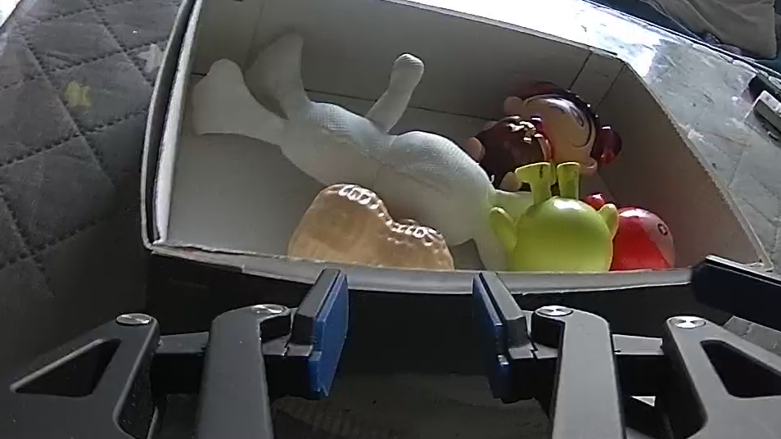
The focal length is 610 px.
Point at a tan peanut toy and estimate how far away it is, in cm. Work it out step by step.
Position in the image: (367, 230)
Edges: (300, 220), (438, 232)
Apparent size = √((438 − 300)² + (232 − 220)²) = 139 px
Real size ≈ 5.6 cm
Distance = focal length × real size ÷ apparent size = 610 × 5.6 ÷ 139 = 24.6 cm
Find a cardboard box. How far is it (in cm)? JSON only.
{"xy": [178, 86], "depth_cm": 23.7}
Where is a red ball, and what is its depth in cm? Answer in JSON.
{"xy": [639, 237], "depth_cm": 27.5}
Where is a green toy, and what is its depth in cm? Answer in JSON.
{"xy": [559, 233], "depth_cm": 26.0}
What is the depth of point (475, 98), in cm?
38.8
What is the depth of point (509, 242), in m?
0.266
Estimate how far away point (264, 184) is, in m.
0.289
